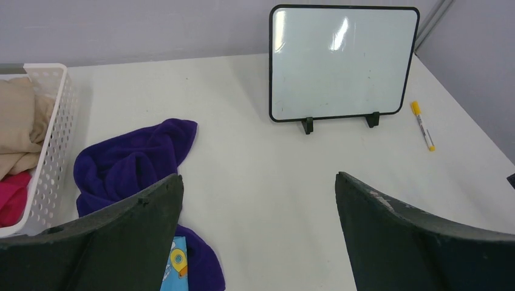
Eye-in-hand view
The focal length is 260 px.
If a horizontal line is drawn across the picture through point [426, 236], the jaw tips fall above it.
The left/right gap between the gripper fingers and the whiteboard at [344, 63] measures 6 inches to the right.
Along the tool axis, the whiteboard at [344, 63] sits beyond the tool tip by 14 inches.
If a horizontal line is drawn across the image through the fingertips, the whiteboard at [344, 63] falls above it.
